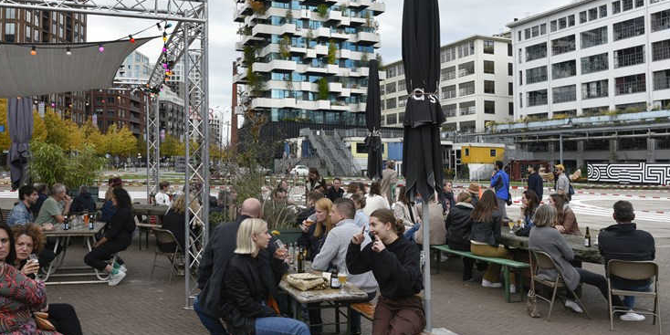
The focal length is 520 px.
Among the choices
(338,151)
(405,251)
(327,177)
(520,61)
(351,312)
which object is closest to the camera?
(405,251)

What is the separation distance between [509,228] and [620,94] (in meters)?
52.6

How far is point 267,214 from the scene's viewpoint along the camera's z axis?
969cm

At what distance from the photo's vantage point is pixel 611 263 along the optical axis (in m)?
6.31

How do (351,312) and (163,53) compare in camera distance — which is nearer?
(351,312)

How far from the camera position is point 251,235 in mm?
4739

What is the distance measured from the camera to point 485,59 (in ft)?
238

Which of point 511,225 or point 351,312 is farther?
point 511,225

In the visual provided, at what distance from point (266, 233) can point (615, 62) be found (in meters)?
59.5

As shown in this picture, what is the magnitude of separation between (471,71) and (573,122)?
2838 cm

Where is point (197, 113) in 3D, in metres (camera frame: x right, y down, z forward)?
(-2.25, -0.88, 8.51)

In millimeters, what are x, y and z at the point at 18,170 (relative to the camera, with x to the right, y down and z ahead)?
(-8915, 74, 14748)

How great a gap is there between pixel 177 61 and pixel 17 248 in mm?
8234

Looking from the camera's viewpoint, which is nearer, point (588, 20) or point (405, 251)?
point (405, 251)

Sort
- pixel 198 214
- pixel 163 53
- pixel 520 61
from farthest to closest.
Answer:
pixel 520 61 > pixel 163 53 > pixel 198 214

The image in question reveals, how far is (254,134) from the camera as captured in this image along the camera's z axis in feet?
42.7

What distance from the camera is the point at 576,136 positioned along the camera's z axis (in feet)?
168

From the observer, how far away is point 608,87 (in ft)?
181

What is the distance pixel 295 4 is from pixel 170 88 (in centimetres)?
5167

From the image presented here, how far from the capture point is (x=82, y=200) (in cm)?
1250

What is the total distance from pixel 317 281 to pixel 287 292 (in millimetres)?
374

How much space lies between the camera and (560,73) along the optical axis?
61210 mm

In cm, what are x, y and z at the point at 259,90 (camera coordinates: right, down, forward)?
(-960, -979, 6619)
